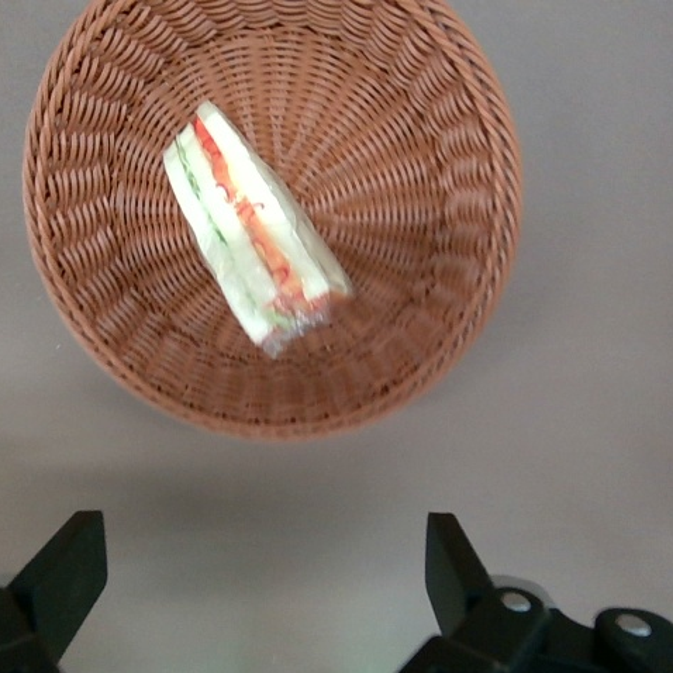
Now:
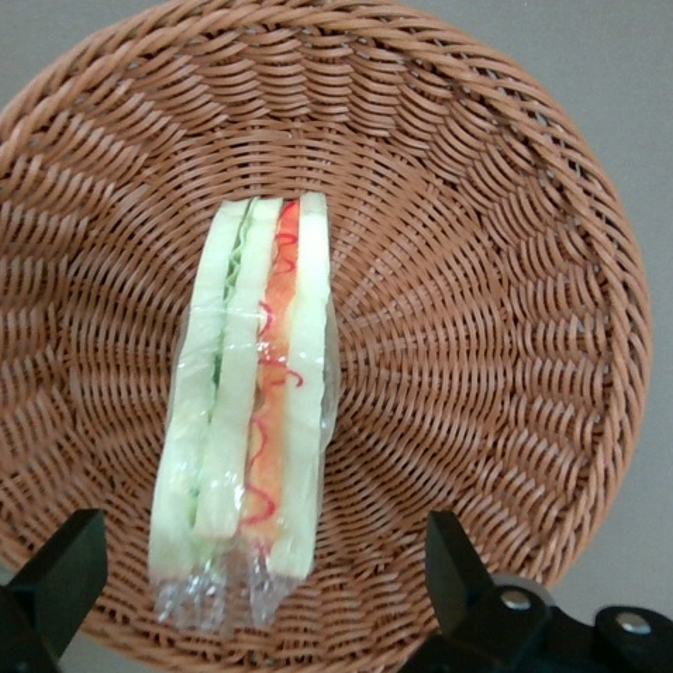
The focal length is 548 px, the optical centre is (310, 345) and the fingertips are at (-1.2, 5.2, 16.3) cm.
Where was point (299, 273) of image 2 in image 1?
[224, 153]
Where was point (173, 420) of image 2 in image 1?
[216, 273]
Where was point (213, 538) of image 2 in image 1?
[269, 303]
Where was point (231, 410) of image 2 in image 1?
[238, 245]
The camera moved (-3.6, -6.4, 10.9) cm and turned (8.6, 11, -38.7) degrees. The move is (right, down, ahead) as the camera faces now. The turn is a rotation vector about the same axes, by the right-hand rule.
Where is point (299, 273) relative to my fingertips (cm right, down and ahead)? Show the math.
Match in image 1: (224, 153)
Lens distortion: small
With the camera's turn undone = (224, 153) rotated by (-8.6, -11, 38.7) degrees = (239, 187)
Parallax in y = 187 - 273 = -86 px
Pixels from centre = 187 - 345 = -158 px
Depth = (focal length * move down - pixels from centre * move ahead) / parallax = (548 * (-6.4) - (-158) * 10.9) / (-86) = (-3507.2 - (-1722.2)) / (-86) = -1785 / (-86) = 20.8 cm
Right of the camera = (x - centre x) * depth / focal length = (299 - 310) * 20.8 / 548 = -0.4 cm
Down from the camera = (y - centre y) * depth / focal length = (273 - 345) * 20.8 / 548 = -2.7 cm
Offset = (right, down, depth) - fingertips = (-0.4, -2.7, 20.8) - (-1.2, 5.2, 16.3) = (0.8, -7.9, 4.5) cm
Between the fingers? no
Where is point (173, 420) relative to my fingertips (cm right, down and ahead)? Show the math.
Match in image 1: (216, 273)
Lens distortion: small
With the camera's turn undone = (216, 273) rotated by (-8.6, -11, 38.7) degrees = (155, 270)
Parallax in y = 270 - 420 = -150 px
Pixels from centre = 270 - 345 = -75 px
Depth = (focal length * move down - pixels from centre * move ahead) / parallax = (548 * (-6.4) - (-75) * 10.9) / (-150) = (-3507.2 - (-817.5)) / (-150) = -2689.7 / (-150) = 17.9 cm
Right of the camera = (x - centre x) * depth / focal length = (173 - 310) * 17.9 / 548 = -4.5 cm
Down from the camera = (y - centre y) * depth / focal length = (420 - 345) * 17.9 / 548 = 2.4 cm
Offset = (right, down, depth) - fingertips = (-4.5, 2.4, 17.9) - (-1.2, 5.2, 16.3) = (-3.3, -2.8, 1.6) cm
Between the fingers? no
